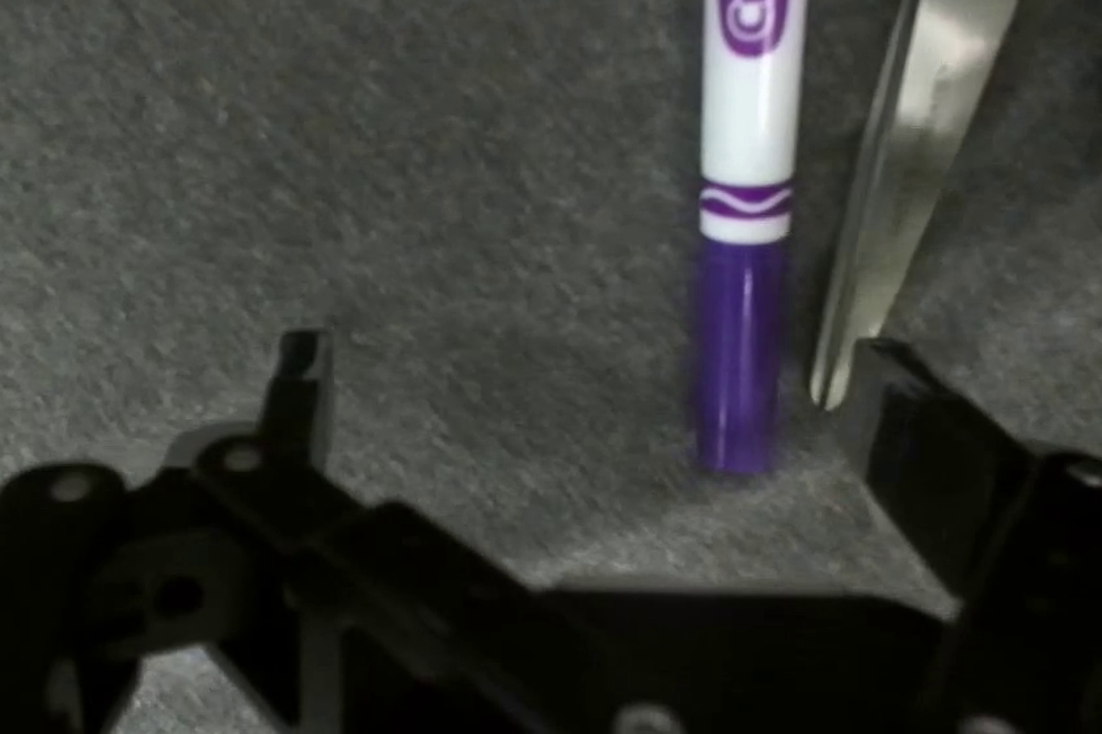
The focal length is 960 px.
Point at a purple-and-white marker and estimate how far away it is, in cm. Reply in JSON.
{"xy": [735, 220], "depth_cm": 16.1}
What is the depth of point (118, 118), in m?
0.168
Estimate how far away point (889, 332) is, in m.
0.180
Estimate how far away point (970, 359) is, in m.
0.183
